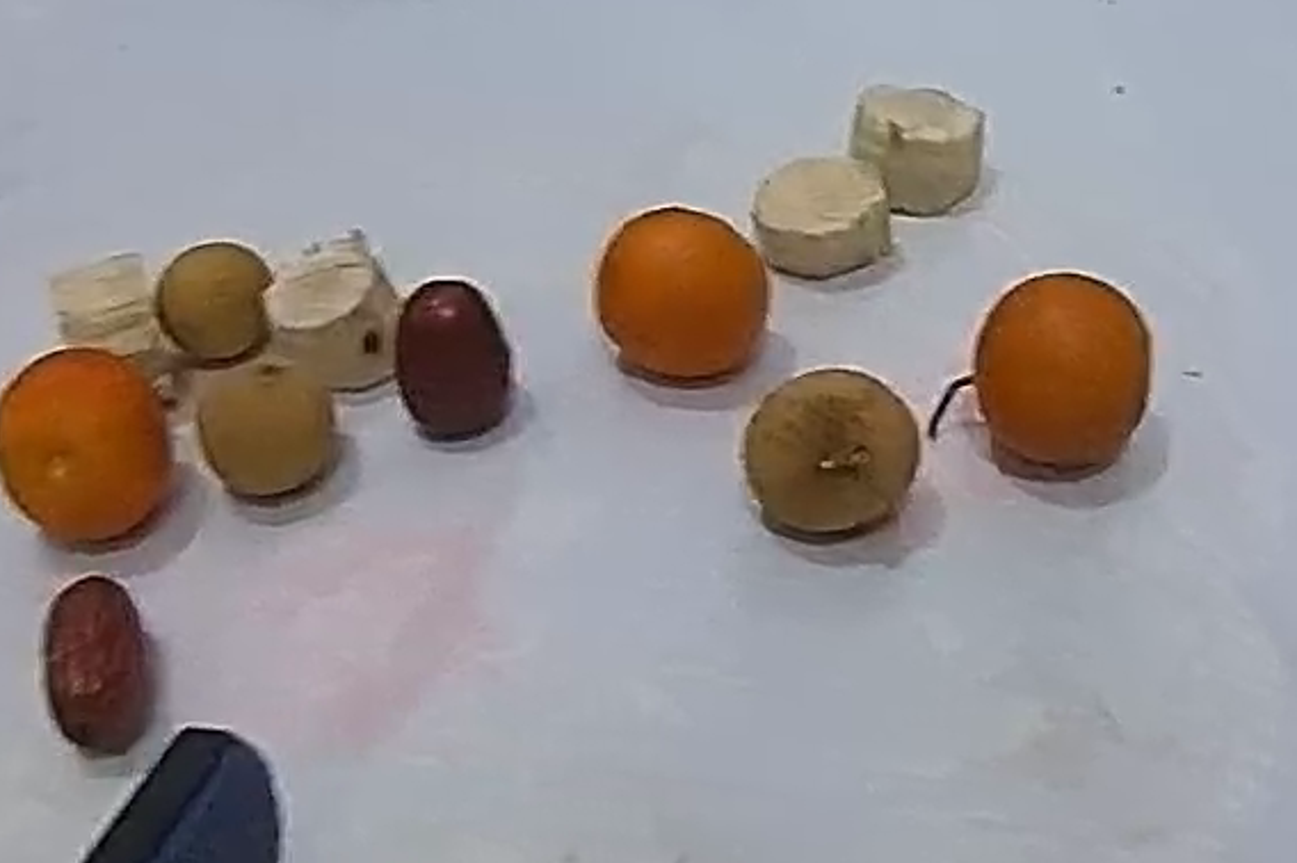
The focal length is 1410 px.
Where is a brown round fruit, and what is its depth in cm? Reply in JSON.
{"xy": [827, 441], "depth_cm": 22.1}
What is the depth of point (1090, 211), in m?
0.305
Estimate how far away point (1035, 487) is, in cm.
24.2
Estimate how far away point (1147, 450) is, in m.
0.248
